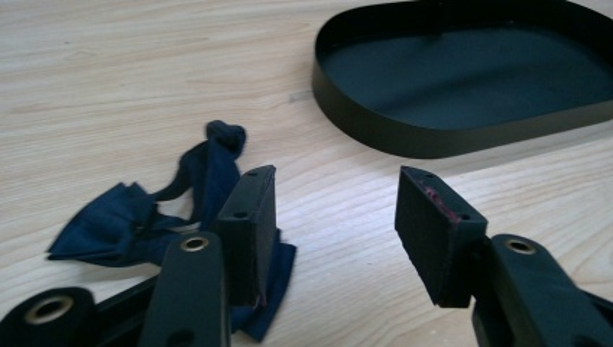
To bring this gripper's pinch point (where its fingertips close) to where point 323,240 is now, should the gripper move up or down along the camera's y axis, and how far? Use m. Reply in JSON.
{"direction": "down", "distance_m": 0.030}

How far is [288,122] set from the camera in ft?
0.744

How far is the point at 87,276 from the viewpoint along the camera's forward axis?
15.4 cm

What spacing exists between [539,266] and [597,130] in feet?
0.881

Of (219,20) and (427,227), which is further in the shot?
(219,20)

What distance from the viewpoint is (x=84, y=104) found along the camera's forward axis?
0.221m

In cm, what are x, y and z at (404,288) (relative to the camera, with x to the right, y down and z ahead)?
(5.1, 6.0, 16.3)

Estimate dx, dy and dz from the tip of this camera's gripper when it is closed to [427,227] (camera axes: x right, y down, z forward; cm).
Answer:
(2.3, 0.7, -2.9)

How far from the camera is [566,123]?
230 millimetres

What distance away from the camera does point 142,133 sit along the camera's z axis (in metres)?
0.210

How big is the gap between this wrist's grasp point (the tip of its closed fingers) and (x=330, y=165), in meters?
0.094

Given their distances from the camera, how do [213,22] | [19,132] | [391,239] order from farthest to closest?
[213,22], [19,132], [391,239]

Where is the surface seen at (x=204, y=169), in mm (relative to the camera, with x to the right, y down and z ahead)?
(-57, -2, 175)

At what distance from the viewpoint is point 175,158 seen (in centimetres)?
20.1

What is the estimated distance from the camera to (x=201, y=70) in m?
0.254

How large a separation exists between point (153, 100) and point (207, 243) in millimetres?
198

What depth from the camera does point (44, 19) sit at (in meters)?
0.278

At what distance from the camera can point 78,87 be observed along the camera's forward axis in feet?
0.759

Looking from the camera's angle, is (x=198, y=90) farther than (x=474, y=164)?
Yes

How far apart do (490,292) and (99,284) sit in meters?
0.167

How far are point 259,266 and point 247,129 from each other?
0.155 m

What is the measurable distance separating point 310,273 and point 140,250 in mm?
83

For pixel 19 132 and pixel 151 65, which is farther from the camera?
pixel 151 65

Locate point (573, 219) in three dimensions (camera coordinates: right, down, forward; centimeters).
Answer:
(16.9, 2.9, 19.7)

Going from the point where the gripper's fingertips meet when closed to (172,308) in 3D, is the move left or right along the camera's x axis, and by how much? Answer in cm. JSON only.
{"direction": "left", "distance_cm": 3.2}

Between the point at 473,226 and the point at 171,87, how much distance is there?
0.233 meters

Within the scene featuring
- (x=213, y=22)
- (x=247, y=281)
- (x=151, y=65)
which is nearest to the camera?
(x=247, y=281)
